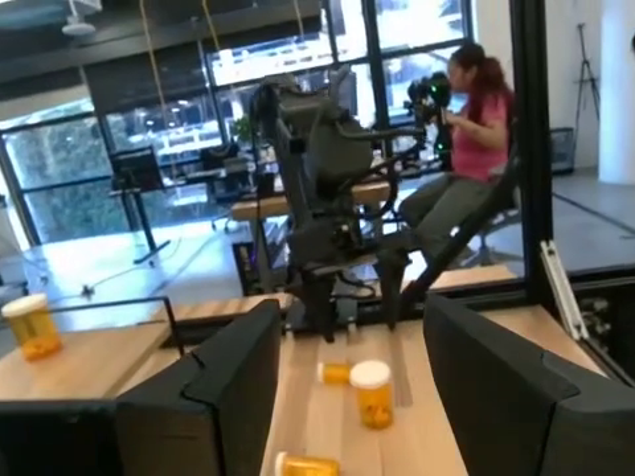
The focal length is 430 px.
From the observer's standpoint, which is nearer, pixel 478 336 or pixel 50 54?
pixel 478 336

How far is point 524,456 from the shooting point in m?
0.07

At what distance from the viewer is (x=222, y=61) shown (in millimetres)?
4250

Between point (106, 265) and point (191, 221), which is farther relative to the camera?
point (191, 221)

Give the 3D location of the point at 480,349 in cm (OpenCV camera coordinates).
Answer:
(2.9, 2.0, 7.7)

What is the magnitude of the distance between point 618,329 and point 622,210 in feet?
11.48

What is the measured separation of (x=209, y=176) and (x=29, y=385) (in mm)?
4173

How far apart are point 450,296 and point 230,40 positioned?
4160 millimetres

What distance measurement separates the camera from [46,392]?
0.40 metres

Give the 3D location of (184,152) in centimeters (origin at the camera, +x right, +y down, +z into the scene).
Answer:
(-138.7, -88.8, 444.3)

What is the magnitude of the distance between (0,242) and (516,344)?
5.13 m

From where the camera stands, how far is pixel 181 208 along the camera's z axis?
4.46 m

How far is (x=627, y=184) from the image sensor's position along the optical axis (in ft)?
13.47

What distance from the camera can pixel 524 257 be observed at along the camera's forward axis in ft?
2.29

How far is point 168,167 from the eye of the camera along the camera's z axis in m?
4.47

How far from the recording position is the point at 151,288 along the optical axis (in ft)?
11.12

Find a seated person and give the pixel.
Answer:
(471, 132)

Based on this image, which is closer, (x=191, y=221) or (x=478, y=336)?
(x=478, y=336)
